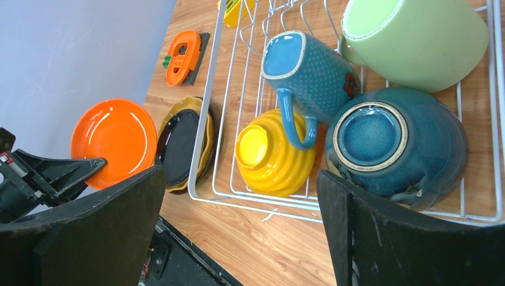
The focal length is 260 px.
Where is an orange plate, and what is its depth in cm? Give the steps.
Position in the image: (114, 131)
Opposite edges: (75, 158), (152, 121)
Span in pixels = sqrt((152 - 75)^2 + (158 - 121)^2) = 85 px
Real span ≈ 14.4 cm
Distance = focal length * real span / span in pixels = 260 * 14.4 / 85 = 44.0 cm
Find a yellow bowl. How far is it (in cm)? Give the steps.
Position in the image: (274, 164)
Opposite edges: (245, 128), (300, 187)
Span in pixels = sqrt((300 - 245)^2 + (187 - 128)^2) = 81 px
Real span ≈ 10.2 cm
Distance = focal length * real span / span in pixels = 260 * 10.2 / 81 = 32.7 cm
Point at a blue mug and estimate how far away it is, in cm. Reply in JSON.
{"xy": [396, 141], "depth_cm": 19.6}
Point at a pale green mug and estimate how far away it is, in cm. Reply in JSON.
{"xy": [418, 39], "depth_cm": 18.4}
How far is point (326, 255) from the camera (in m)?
0.304
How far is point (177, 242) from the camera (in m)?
0.506
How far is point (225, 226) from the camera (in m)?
0.424
